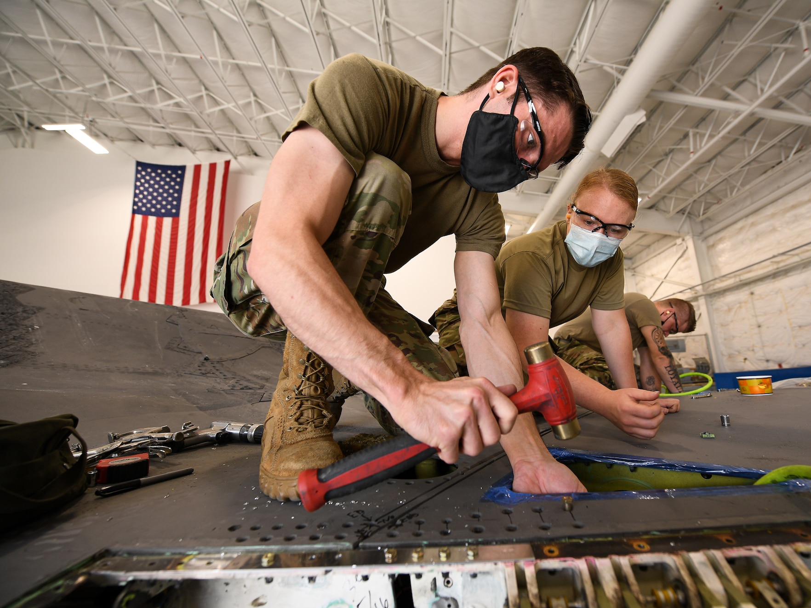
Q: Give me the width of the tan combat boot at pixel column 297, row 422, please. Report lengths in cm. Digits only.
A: 9.5
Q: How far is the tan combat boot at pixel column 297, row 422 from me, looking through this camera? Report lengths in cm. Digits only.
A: 64.0
